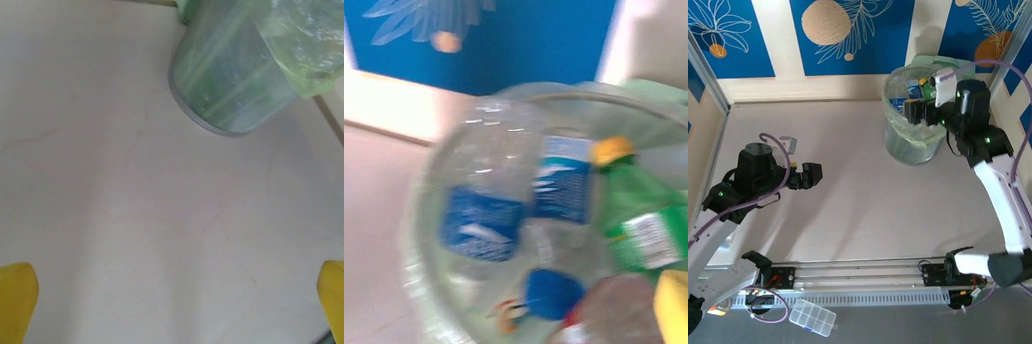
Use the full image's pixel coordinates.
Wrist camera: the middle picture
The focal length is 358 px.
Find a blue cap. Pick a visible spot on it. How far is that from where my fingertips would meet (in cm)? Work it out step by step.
Where the fingertips would meet: pixel (481, 286), depth ≈ 9.4 cm
Blue cap: pixel (551, 292), depth ≈ 23.2 cm
Ahead = object depth − fingertip depth = 23.2 − 9.4 = 13.8 cm
Right of the fingertips ≈ 4.7 cm
Down from the fingertips ≈ 5.4 cm
Total distance = √(ahead² + right² + down²) = √(13.8² + 4.7² + 5.4²) = 15.5 cm
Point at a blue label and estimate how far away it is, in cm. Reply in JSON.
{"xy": [481, 217], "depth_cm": 25.9}
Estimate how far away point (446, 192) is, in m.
0.273
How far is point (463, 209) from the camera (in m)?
0.263
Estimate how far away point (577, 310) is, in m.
0.193
